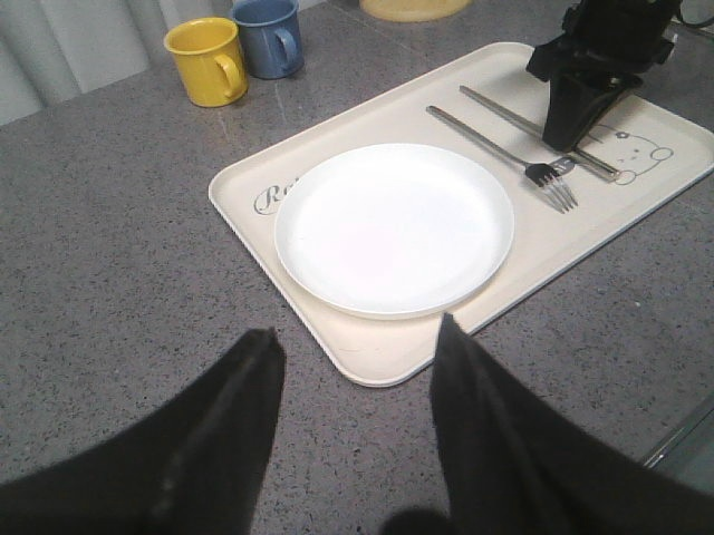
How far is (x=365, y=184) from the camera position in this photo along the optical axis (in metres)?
0.472

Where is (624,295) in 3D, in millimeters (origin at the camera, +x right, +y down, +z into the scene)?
(182, 36, 377)

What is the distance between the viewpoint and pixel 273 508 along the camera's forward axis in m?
0.305

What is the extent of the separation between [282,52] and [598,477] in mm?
591

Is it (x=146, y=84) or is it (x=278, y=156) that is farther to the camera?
(x=146, y=84)

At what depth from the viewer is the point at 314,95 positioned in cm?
59.2

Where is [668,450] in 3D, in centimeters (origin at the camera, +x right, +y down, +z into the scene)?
(17.2, 11.5, 30.5)

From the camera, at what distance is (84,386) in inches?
14.61

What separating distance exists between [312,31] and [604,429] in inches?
22.35

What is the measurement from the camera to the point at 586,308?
373 mm

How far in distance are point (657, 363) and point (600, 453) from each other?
0.311m

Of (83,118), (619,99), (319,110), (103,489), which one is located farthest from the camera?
(83,118)

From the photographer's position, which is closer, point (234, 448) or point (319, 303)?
point (234, 448)

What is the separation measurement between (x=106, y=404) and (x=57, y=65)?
436 millimetres

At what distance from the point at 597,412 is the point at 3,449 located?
365mm

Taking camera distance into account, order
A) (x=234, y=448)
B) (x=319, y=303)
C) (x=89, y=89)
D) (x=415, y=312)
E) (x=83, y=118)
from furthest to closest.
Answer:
(x=89, y=89) → (x=83, y=118) → (x=319, y=303) → (x=415, y=312) → (x=234, y=448)

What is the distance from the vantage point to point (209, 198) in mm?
491

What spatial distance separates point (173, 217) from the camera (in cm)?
47.8

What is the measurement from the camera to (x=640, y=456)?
0.998 ft

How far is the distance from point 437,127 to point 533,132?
8.8 centimetres

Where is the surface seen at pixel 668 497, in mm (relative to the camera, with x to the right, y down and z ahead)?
(36, 30, 64)

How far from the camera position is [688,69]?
54.9 cm

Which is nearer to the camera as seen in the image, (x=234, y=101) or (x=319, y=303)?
(x=319, y=303)
